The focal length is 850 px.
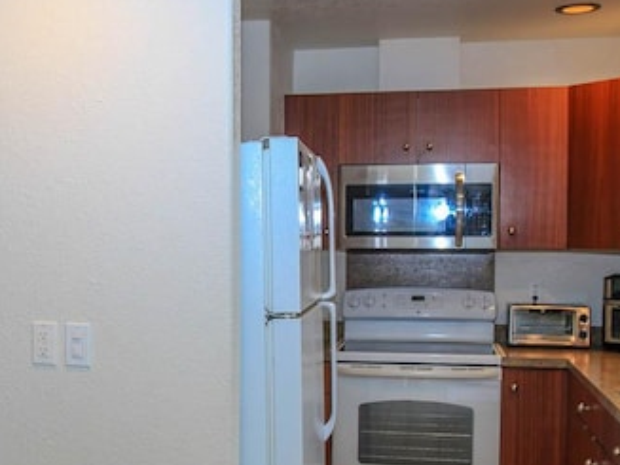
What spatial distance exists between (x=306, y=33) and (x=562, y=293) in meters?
1.84

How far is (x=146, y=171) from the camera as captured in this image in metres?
2.07

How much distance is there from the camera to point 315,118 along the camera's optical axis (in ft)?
14.0

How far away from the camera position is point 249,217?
2.29 meters

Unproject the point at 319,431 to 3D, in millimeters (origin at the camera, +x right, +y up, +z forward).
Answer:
(30, -629, 2671)

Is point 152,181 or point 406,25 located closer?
point 152,181

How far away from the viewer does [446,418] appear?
387cm

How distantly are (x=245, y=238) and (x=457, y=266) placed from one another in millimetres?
2427

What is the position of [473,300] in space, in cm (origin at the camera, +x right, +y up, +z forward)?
(80, -34, 433)

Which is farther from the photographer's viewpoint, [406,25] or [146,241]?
[406,25]

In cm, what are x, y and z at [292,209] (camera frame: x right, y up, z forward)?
(-5, 6, 231)

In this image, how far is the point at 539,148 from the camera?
418 cm

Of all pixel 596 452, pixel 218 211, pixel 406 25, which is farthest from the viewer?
pixel 406 25

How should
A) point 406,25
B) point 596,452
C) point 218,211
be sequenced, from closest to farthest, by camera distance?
point 218,211 → point 596,452 → point 406,25

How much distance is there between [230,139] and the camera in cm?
205

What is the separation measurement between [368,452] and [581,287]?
1.44 metres

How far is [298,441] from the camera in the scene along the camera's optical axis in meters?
2.34

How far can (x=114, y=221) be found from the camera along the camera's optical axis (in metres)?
2.08

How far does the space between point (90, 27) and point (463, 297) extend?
2723 mm

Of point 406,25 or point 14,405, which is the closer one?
point 14,405

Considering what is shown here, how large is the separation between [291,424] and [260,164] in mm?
717

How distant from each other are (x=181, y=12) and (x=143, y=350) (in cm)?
82

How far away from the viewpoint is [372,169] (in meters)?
4.21
